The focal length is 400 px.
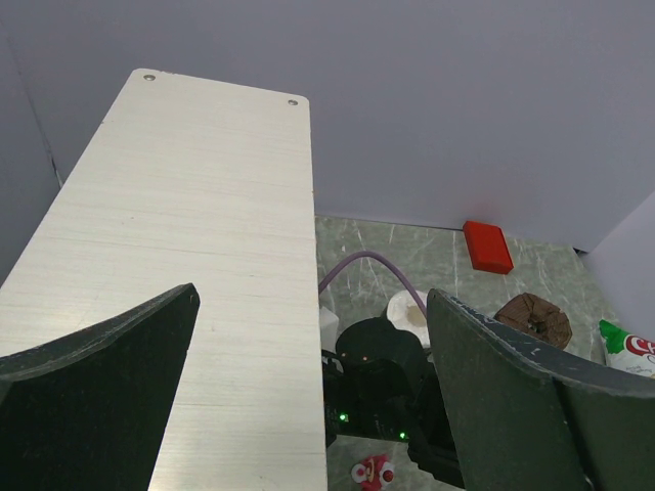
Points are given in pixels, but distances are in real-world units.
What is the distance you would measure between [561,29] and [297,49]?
1.356ft

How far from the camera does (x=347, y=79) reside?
668 mm

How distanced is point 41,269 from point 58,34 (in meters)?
0.499

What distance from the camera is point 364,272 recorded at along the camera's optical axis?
0.787 meters

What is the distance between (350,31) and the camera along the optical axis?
60.8 cm

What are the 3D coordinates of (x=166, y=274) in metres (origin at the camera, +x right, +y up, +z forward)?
(-0.111, -0.018, 0.276)

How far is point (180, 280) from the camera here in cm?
27.6

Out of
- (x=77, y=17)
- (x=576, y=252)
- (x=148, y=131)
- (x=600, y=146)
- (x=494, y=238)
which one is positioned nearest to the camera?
(x=148, y=131)

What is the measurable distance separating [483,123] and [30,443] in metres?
0.799

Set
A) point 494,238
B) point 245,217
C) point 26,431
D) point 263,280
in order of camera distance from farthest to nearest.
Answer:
point 494,238 > point 245,217 > point 263,280 > point 26,431

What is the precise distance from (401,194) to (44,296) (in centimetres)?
72.0

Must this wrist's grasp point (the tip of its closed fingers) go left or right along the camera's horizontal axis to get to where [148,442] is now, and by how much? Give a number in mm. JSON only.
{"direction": "left", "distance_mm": 44}

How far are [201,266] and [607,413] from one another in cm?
26.7

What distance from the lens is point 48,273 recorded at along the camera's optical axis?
0.842ft

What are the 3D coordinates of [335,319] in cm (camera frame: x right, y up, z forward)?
(1.0, -7.8, 43.8)

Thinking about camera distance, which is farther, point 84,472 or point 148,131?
point 148,131

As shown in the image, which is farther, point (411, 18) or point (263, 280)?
point (411, 18)

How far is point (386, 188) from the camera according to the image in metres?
0.851

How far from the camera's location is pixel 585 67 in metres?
0.662

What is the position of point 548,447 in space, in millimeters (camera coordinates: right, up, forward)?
(37, -33, 66)

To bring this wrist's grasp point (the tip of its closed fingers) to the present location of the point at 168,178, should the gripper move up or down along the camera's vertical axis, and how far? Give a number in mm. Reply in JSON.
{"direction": "up", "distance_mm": 77}

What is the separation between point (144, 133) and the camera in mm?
375

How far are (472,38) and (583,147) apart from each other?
0.345 meters

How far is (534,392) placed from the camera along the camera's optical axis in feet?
0.231

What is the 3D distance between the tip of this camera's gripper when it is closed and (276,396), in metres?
0.114

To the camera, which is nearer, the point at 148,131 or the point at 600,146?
the point at 148,131

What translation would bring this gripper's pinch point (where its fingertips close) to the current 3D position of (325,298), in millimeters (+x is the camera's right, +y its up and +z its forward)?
(6, -73, 575)
